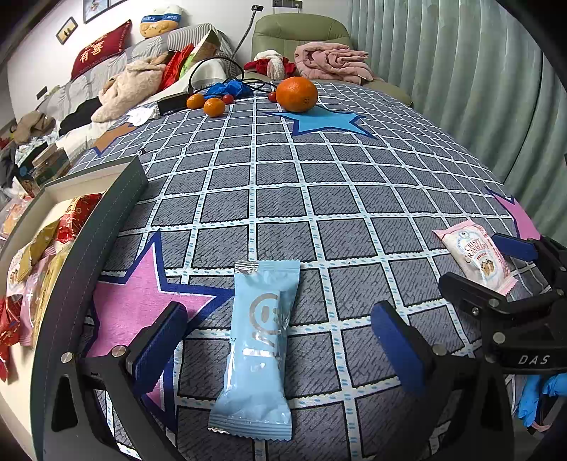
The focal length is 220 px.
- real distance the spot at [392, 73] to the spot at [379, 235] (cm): 149
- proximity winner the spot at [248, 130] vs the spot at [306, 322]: spot at [306, 322]
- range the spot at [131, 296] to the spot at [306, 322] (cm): 11
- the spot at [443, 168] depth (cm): 22
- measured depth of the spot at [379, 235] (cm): 15
